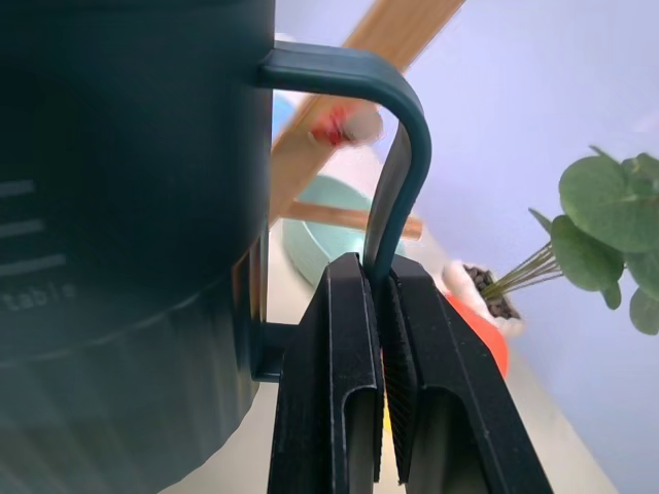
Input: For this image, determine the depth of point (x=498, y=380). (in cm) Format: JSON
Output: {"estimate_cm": 6.2}
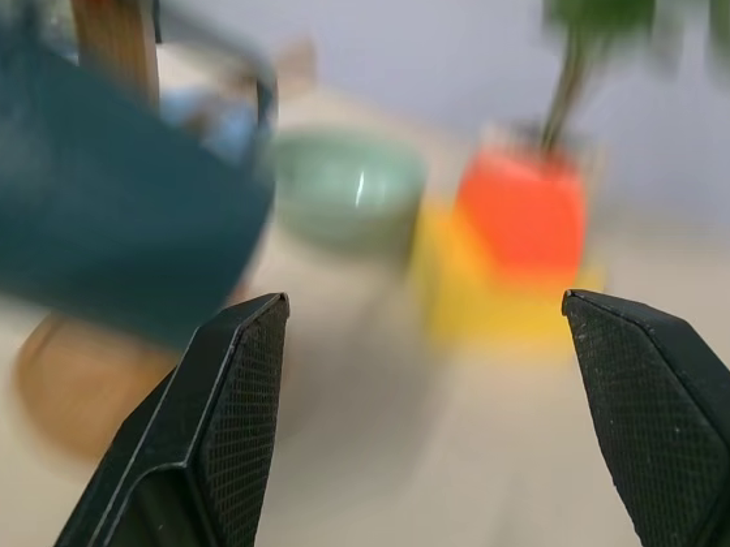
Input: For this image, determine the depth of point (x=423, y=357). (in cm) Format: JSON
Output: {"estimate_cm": 32.3}
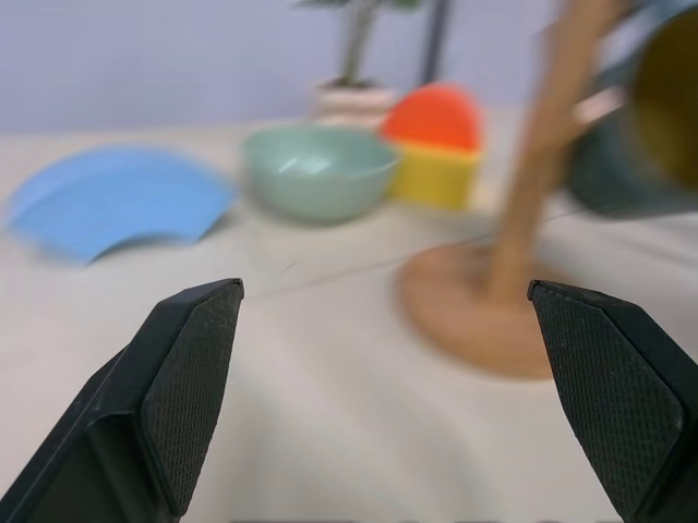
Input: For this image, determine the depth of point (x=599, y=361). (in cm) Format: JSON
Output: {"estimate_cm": 7.6}
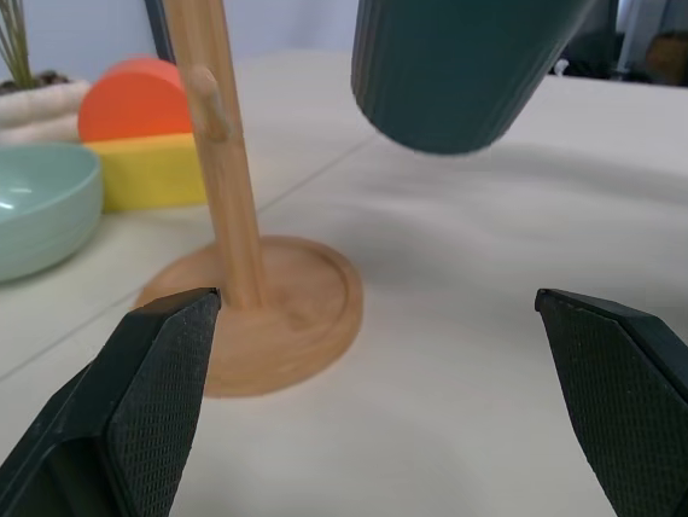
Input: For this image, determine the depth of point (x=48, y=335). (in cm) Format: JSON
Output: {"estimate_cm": 26.8}
